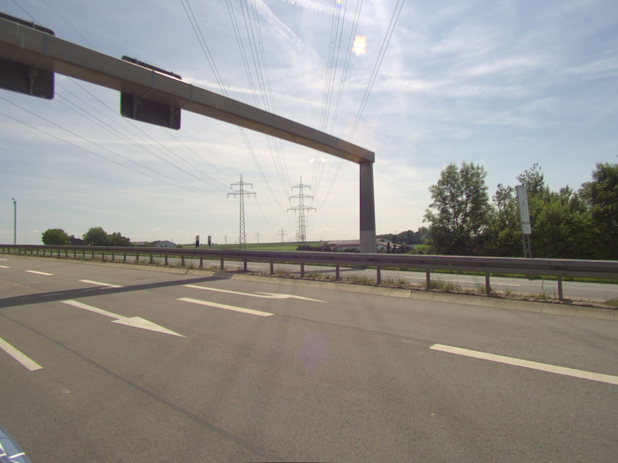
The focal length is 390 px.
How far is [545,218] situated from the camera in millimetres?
31519

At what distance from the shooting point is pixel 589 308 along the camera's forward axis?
22.3 ft

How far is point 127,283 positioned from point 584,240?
32939mm

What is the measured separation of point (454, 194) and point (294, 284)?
2945 cm

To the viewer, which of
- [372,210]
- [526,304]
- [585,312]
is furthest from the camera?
[372,210]

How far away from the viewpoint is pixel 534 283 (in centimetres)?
1340

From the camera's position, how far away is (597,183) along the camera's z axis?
33.6 meters

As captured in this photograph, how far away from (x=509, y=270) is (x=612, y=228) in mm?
30460

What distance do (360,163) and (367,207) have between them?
2.53m

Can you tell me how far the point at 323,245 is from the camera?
2269cm

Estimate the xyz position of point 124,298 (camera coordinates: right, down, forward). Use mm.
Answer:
(-4424, 1566, 9022)

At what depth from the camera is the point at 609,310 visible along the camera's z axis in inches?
261

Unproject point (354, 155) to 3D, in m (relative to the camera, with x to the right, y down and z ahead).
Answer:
(2.46, -4.01, 20.94)

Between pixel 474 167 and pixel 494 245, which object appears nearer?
pixel 494 245

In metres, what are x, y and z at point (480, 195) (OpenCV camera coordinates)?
(16.94, -3.47, 38.92)

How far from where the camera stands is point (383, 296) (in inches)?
352

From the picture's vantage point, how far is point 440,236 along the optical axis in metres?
37.8

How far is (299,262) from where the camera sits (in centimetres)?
1153

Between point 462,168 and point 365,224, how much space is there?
20.2 m

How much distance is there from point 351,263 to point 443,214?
98.5 feet

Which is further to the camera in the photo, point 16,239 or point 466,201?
point 466,201

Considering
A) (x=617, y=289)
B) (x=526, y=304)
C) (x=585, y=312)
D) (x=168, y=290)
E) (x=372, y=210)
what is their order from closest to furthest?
(x=585, y=312) → (x=526, y=304) → (x=168, y=290) → (x=617, y=289) → (x=372, y=210)
